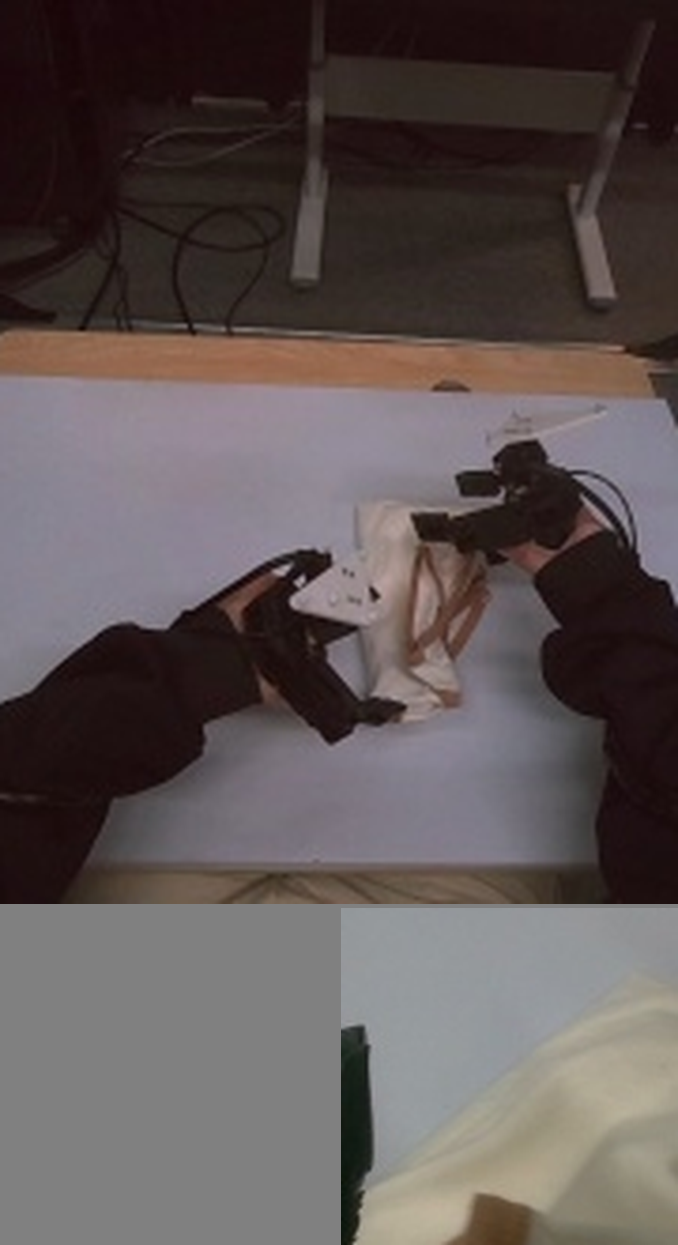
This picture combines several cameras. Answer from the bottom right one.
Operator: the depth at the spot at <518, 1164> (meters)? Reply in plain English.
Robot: The depth of the spot at <518, 1164> is 0.180 m.
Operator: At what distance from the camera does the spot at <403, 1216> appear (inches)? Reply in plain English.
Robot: Relative to the camera, the spot at <403, 1216> sits at a depth of 7.5 in.
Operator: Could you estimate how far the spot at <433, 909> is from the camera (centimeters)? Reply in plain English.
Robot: The spot at <433, 909> is at a depth of 25.0 cm.
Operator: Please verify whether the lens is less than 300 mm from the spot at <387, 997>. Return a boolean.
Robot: True
